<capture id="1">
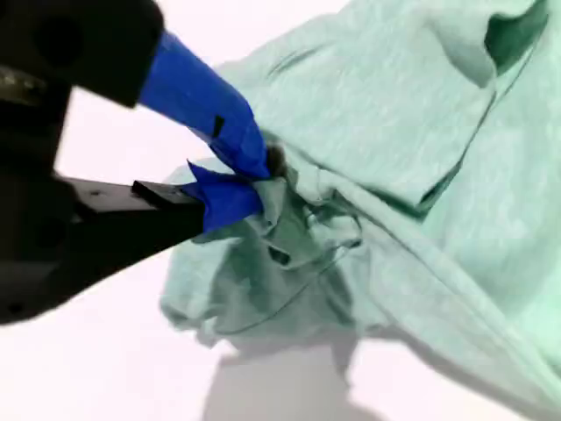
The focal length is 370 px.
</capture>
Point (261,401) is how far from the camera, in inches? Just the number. 5.2
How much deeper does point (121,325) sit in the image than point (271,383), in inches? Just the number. 2.5
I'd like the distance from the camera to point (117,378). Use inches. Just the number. 7.3
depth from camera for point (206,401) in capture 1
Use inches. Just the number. 5.8
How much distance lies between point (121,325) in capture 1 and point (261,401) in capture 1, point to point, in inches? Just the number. 4.0
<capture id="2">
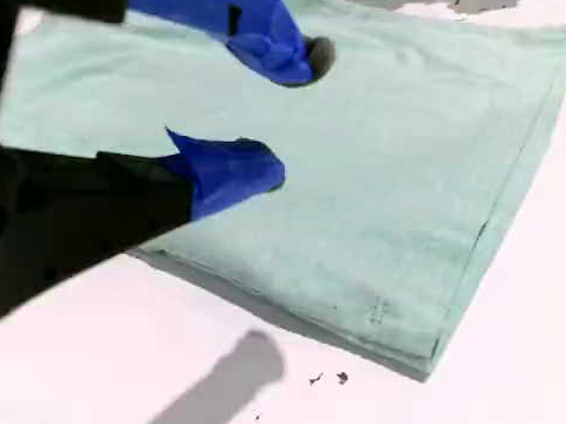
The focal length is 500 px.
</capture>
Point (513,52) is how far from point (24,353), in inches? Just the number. 12.0
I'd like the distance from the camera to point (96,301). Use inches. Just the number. 7.4
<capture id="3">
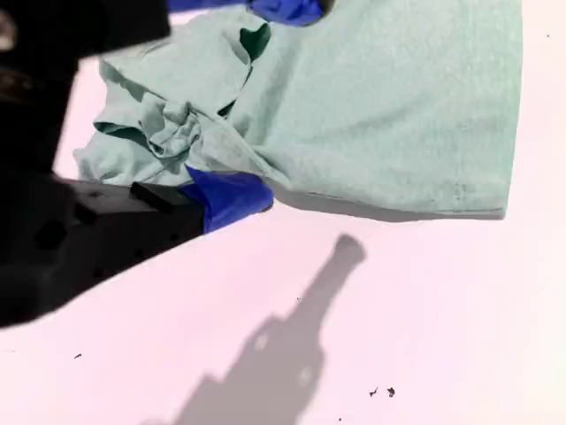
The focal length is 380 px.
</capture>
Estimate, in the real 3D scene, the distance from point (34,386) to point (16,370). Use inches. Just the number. 0.8
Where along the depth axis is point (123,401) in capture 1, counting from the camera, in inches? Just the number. 7.0
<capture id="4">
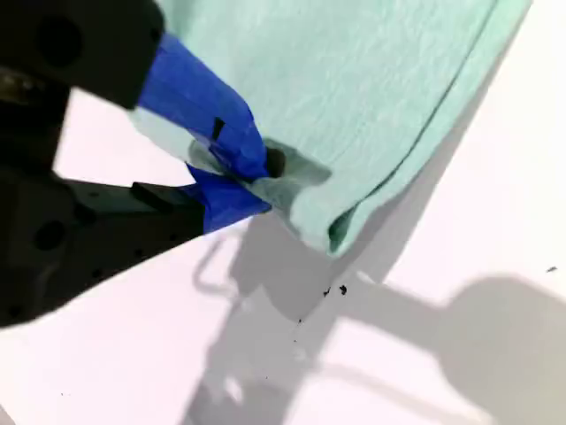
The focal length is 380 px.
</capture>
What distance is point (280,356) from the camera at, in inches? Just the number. 5.7
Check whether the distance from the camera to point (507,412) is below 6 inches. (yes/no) yes
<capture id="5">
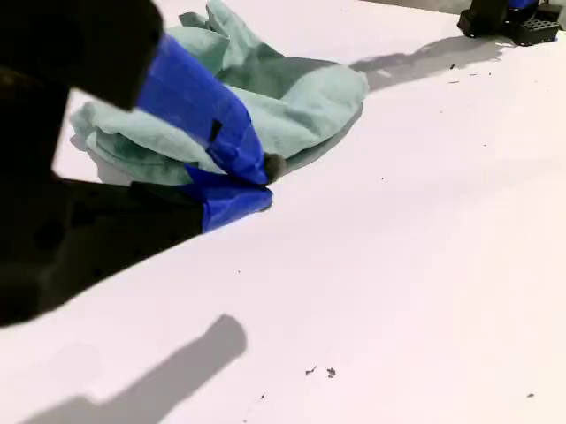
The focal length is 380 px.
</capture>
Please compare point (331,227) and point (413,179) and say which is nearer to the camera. point (331,227)
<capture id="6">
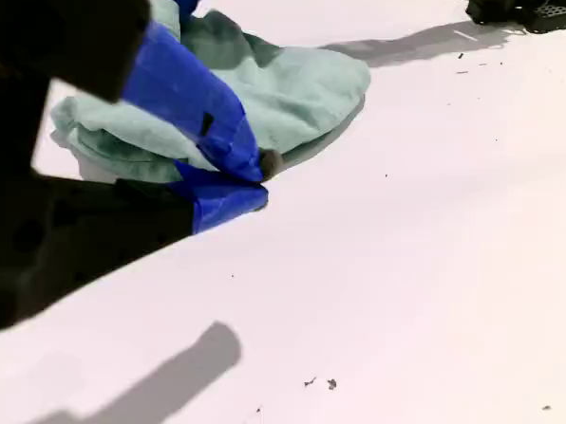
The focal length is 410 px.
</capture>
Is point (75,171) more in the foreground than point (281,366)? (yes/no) no
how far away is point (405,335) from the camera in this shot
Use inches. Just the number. 5.6
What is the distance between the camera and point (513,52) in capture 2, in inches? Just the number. 12.0
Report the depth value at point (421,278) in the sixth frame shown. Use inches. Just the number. 6.3
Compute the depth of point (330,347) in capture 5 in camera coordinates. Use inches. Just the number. 5.3
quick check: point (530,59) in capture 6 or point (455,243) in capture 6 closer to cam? point (455,243) in capture 6
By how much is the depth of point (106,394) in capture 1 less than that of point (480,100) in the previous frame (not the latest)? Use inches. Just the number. 4.3
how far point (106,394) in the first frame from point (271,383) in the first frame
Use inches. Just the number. 4.1
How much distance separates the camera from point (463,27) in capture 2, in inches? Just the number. 13.1
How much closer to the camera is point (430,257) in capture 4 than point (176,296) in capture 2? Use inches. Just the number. 2.9
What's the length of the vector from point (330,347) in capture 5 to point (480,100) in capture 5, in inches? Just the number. 9.9
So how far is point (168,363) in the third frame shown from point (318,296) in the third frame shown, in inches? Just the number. 3.2
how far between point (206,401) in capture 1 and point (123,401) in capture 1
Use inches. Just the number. 2.2
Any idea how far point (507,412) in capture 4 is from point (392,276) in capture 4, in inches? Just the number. 1.9
